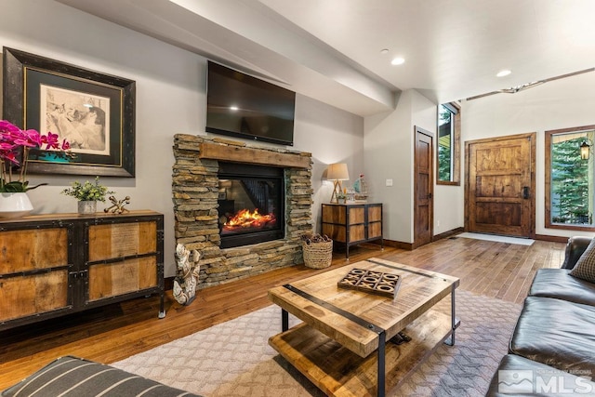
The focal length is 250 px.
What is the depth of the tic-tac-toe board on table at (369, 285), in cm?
158.9
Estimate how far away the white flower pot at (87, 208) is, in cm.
195.6
